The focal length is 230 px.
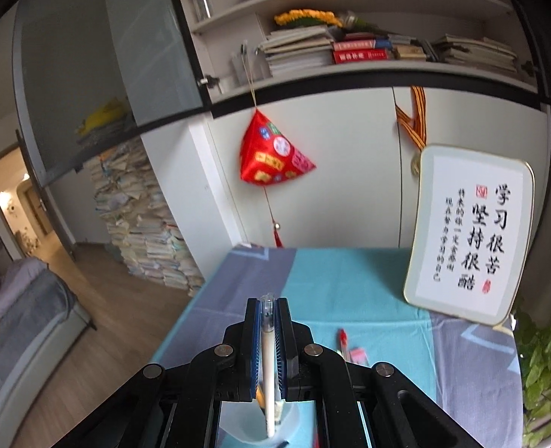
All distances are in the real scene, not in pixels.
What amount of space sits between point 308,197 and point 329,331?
1.364ft

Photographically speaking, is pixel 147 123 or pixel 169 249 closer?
pixel 147 123

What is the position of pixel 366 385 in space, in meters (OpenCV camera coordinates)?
(0.033, 0.055, 0.062)

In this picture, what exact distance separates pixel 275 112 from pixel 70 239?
12.309ft

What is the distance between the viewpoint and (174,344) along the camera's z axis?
333 mm

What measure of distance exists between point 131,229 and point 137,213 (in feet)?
0.66

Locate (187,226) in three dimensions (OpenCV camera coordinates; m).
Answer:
(-0.323, 0.004, 0.816)

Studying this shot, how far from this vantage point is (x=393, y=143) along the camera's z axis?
49.2 centimetres

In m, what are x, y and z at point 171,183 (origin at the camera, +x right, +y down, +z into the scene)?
(-0.350, -0.143, 0.731)

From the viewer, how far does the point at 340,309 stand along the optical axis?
13.17 inches

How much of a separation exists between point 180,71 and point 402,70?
0.59 meters

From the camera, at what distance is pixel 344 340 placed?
278 mm

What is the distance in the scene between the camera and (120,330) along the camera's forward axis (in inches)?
40.83

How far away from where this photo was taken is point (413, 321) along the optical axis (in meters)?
0.27

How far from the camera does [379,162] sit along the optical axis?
0.53 meters

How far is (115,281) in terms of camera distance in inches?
58.79

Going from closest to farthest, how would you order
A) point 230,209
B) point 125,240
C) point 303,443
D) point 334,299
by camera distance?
point 303,443
point 334,299
point 230,209
point 125,240

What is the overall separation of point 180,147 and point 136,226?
0.76 meters

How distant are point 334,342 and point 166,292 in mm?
1256

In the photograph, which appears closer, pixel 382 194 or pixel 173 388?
pixel 173 388

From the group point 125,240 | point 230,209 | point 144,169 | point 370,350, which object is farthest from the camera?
point 125,240

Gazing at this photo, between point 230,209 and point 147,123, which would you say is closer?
point 147,123

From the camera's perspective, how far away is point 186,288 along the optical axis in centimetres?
124.5
